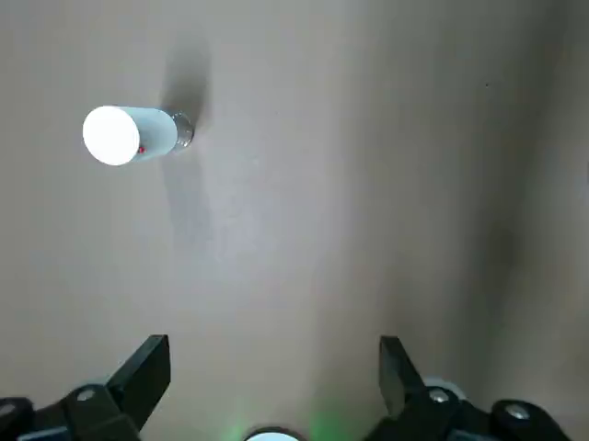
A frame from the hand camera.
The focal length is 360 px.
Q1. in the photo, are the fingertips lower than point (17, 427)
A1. No.

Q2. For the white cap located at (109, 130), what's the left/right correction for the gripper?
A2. Should be 18.7 cm to the left.

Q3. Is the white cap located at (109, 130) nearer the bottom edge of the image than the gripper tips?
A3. No.

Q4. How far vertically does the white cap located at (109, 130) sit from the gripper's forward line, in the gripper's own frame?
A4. That's 12.0 cm up, gripper frame.

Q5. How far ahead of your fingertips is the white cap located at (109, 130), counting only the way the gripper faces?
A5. 22.1 cm ahead.

